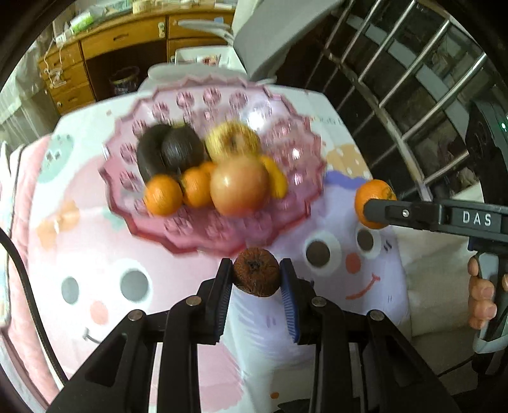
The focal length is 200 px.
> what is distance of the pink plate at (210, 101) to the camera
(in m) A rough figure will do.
0.27m.
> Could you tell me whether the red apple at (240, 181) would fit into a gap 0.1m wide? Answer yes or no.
Yes.
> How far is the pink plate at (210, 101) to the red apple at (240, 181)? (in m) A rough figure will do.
0.19m.
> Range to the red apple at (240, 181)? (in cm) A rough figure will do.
17cm.
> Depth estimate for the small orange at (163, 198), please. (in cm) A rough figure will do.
17cm.
